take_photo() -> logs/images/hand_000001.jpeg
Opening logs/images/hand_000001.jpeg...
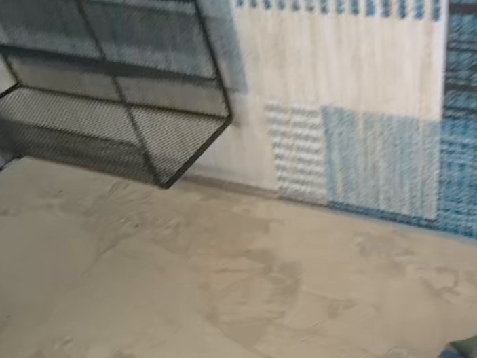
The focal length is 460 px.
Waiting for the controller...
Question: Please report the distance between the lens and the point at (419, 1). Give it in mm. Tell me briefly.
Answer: Maybe 383 millimeters.

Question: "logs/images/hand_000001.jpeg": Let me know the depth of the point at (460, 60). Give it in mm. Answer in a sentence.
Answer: That's 382 millimeters.

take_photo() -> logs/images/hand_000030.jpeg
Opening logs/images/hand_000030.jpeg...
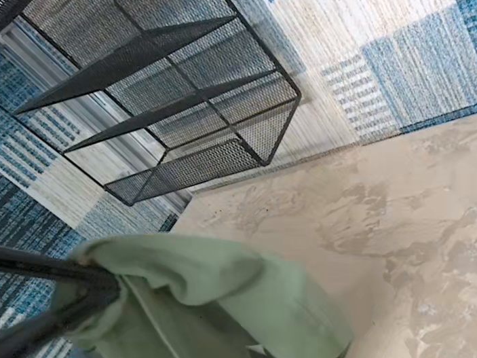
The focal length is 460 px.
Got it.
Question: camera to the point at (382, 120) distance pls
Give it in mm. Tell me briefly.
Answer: About 600 millimeters.

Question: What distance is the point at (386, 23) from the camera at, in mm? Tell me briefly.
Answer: Looks like 518 millimeters.

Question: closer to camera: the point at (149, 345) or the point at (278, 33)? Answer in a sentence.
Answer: The point at (149, 345) sits closer.

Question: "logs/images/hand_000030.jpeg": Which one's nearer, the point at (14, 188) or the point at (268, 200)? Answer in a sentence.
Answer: The point at (268, 200) is closer to the camera.

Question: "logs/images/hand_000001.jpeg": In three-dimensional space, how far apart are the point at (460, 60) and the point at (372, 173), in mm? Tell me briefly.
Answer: About 151 millimeters, straight-line.

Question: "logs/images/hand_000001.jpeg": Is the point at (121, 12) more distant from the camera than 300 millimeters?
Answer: yes

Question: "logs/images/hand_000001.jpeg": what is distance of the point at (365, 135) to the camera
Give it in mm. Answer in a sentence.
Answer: The camera is 476 millimeters from the point at (365, 135).

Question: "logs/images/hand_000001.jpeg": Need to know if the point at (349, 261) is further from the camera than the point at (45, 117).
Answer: no

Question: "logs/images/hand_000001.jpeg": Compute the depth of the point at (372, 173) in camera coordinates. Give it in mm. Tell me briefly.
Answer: Roughly 492 millimeters.

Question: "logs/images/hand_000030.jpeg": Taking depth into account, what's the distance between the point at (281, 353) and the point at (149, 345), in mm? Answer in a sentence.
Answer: It's about 81 millimeters.

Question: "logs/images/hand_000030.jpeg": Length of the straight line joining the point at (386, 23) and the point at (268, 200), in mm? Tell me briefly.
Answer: Looks like 289 millimeters.

